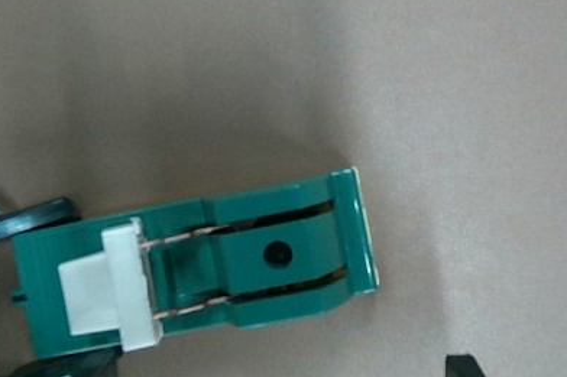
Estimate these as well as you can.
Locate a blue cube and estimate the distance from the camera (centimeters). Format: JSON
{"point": null, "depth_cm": null}

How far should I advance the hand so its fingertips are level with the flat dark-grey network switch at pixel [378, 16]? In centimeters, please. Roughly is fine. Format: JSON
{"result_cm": null}

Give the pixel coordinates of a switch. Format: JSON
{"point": [242, 267]}

